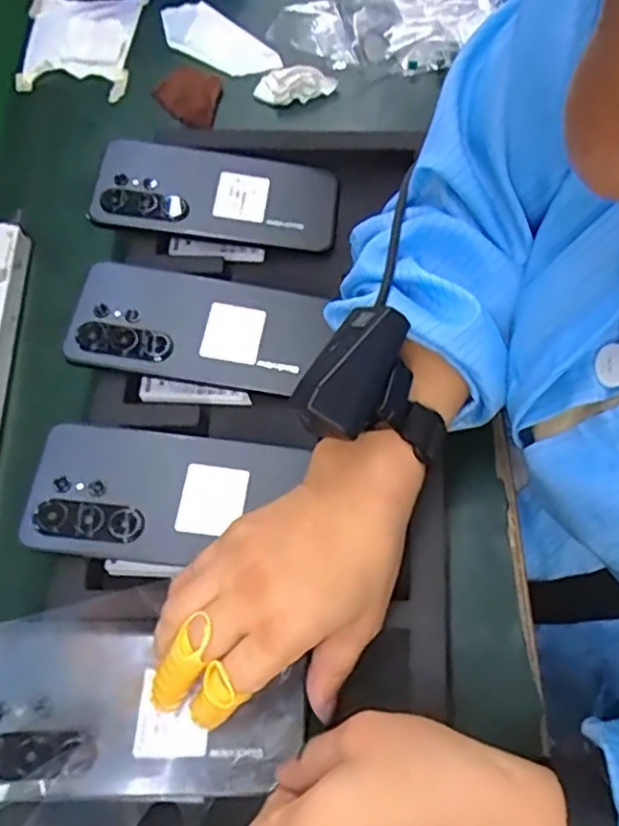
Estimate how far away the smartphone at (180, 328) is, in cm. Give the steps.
Edge pixels: (76, 307), (323, 348)
Real size across the line of sight: about 16.4 cm
Size in the image = sqrt((323 - 76)^2 + (348 - 307)^2) = 250 px
Focal length: about 650 px
Depth = focal length * real size / size in the image = 650 * 16.4 / 250 = 42.6 cm
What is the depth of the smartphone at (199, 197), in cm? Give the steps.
Edge pixels: (97, 178), (337, 211)
Real size across the line of sight: about 17.8 cm
Size in the image = sqrt((337 - 97)^2 + (211 - 178)^2) = 242 px
Depth = focal length * real size / size in the image = 650 * 17.8 / 242 = 47.8 cm
